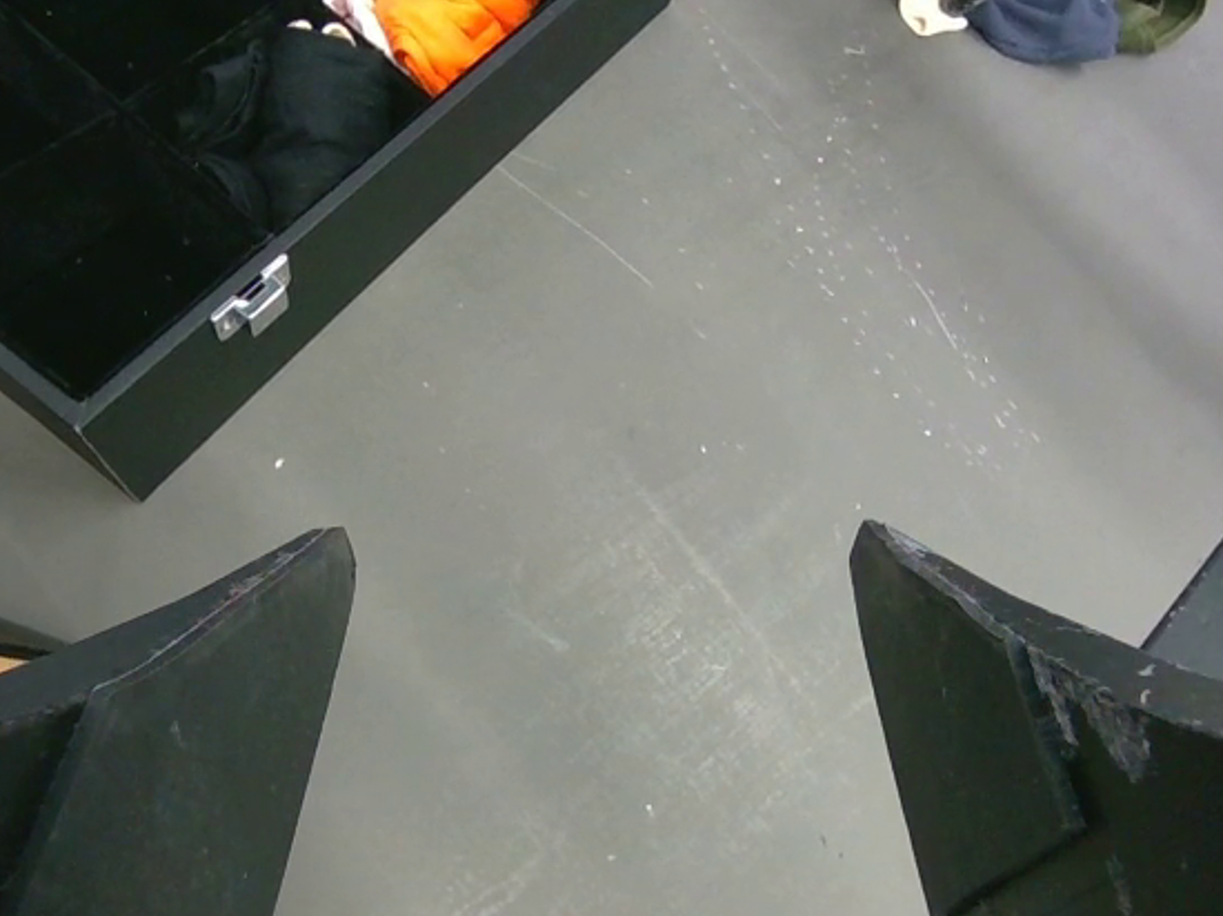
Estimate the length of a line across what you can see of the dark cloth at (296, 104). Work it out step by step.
True size ≈ 7.1 cm
Edge pixels: (215, 179), (359, 47)
Size in pixels = sqrt((359 - 215)^2 + (179 - 47)^2) = 195 px
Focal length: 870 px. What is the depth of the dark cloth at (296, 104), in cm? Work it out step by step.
Distance = focal length * true size / size in pixels = 870 * 7.1 / 195 = 31.7 cm
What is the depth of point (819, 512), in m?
0.370
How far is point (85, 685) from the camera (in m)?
0.081
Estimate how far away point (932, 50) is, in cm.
48.5
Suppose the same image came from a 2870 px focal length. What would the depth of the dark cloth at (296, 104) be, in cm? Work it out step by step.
Distance = focal length * true size / size in pixels = 2870 * 7.1 / 195 = 104.5 cm
